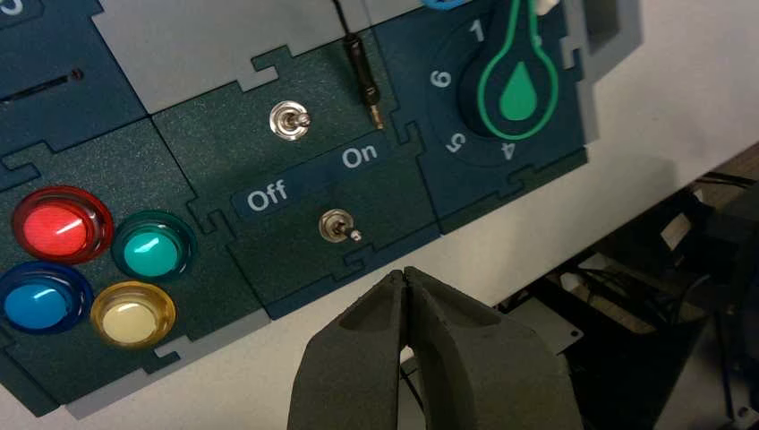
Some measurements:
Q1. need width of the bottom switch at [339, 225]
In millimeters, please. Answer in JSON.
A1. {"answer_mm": 17}

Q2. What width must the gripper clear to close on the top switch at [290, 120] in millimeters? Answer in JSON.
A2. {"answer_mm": 17}

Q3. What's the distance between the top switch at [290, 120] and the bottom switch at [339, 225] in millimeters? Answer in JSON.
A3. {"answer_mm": 54}

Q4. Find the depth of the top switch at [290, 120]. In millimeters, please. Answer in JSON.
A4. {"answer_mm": 170}

